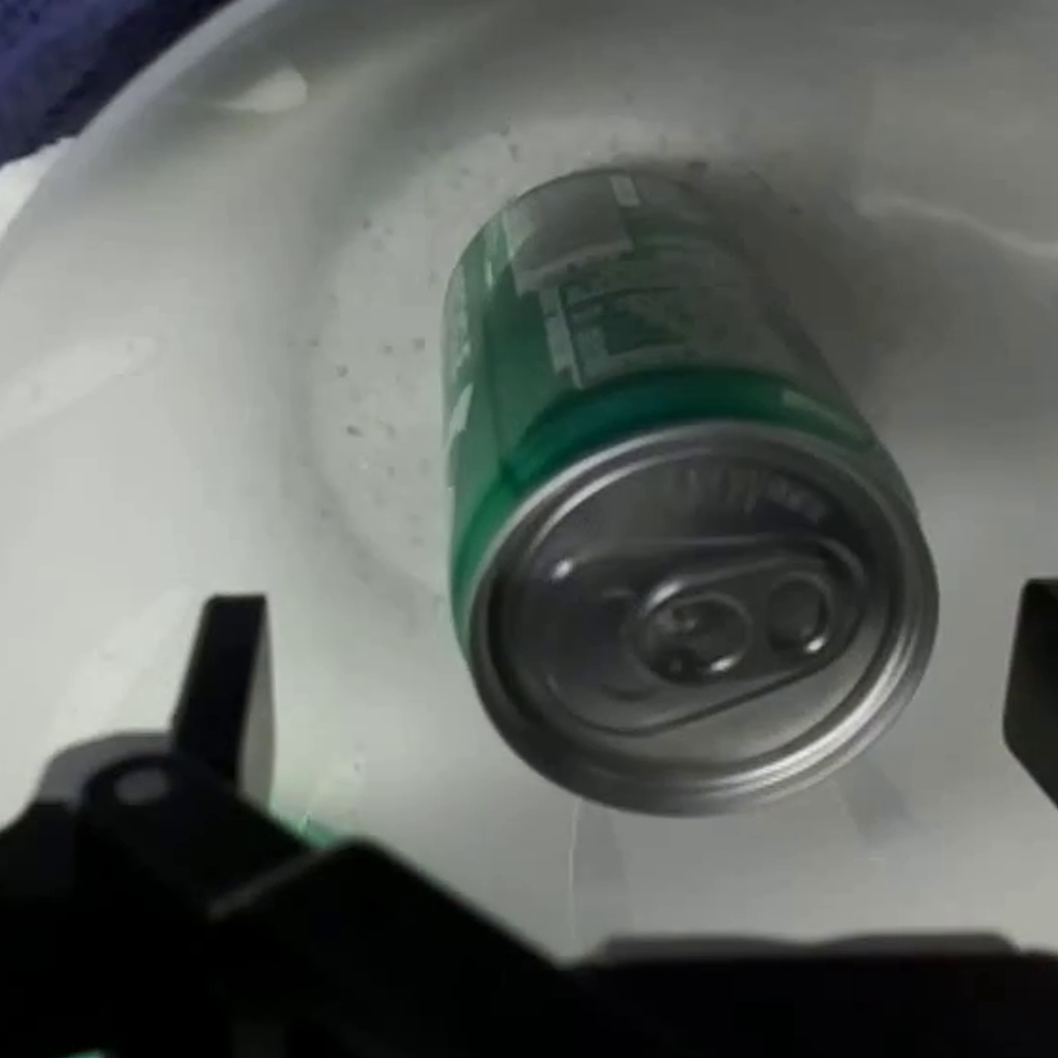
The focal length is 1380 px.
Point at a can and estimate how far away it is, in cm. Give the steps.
Location: (694, 562)
Edge pixels: (450, 565), (859, 419)
Span in pixels = √((859 - 450)² + (565 - 419)²) = 434 px
True span ≈ 5.0 cm
Depth = focal length · true span / span in pixels = 1380 · 5.0 / 434 = 15.9 cm
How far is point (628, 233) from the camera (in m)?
0.203
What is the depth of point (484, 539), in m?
0.158
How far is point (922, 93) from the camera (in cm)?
23.4
